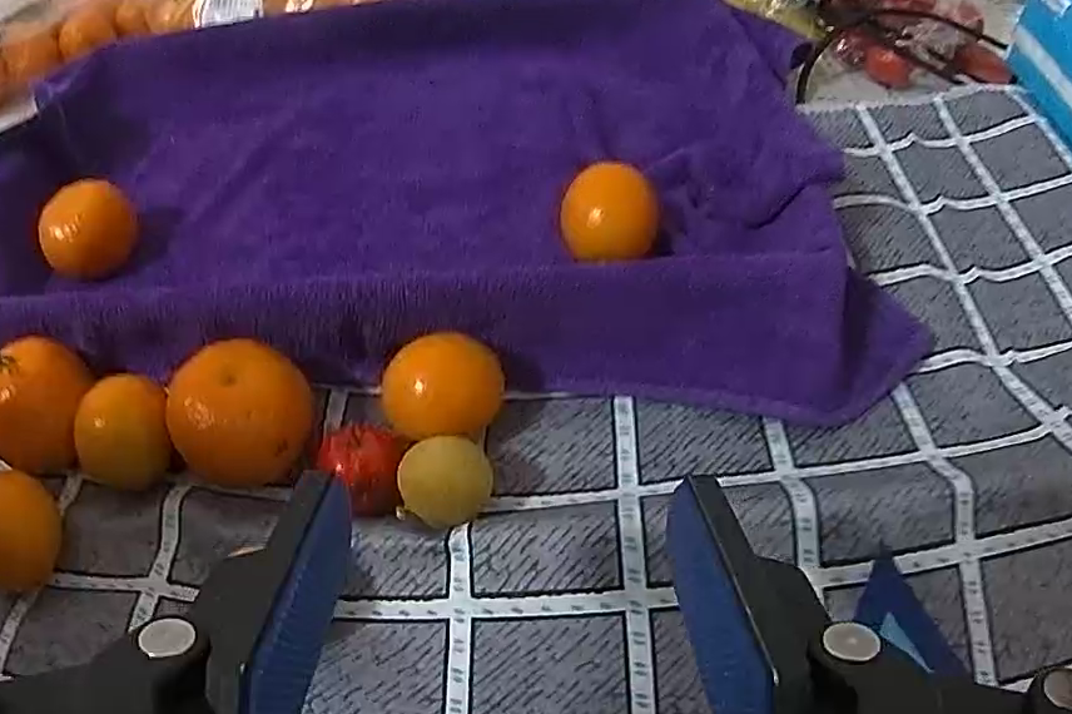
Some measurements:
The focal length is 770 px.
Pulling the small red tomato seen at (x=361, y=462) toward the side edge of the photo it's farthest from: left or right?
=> right
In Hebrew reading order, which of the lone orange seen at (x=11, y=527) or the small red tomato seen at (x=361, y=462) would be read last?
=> the lone orange
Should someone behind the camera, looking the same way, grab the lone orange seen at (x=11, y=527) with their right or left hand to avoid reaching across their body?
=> left
